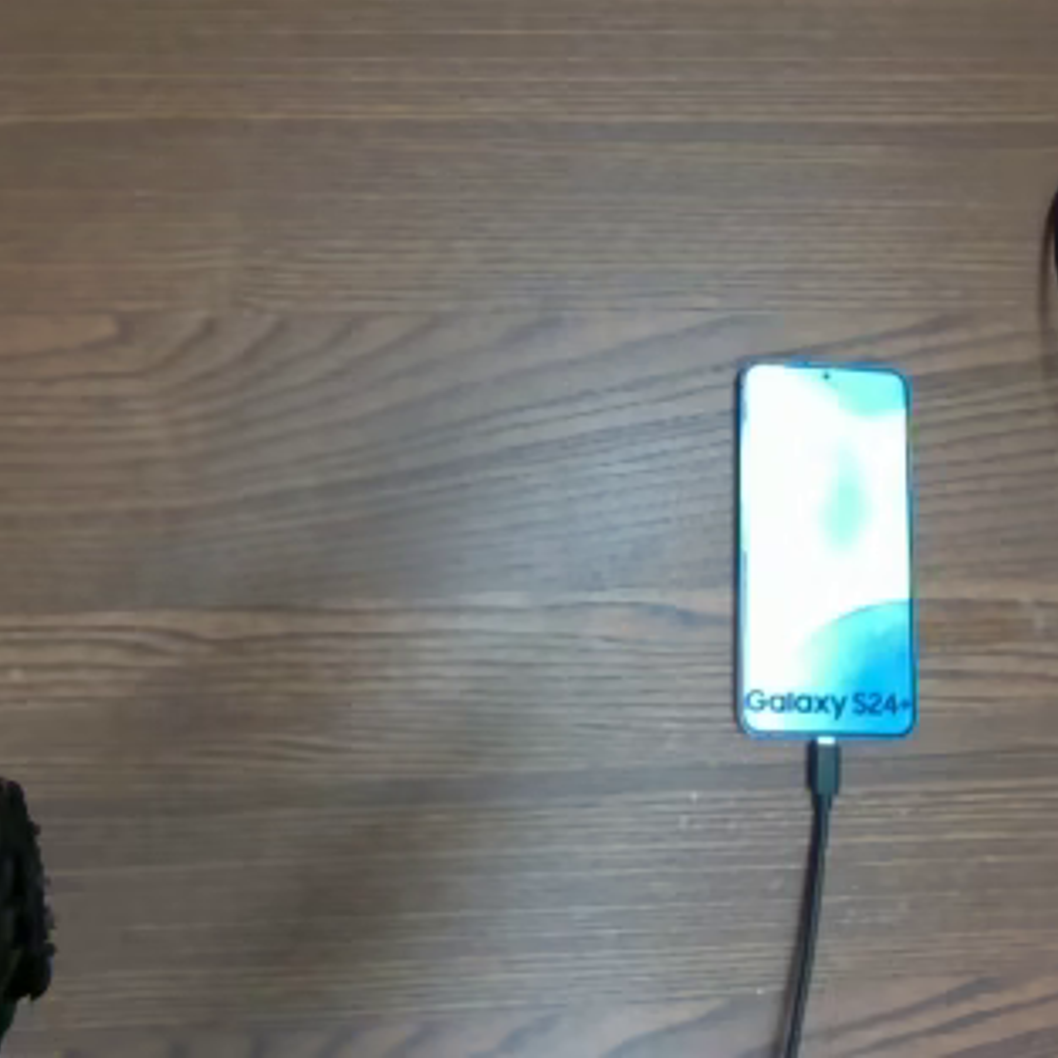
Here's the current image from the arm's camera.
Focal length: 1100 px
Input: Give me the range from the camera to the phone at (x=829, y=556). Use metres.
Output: 0.463
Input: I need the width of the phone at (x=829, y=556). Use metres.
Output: 0.075
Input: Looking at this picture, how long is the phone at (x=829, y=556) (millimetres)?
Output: 155
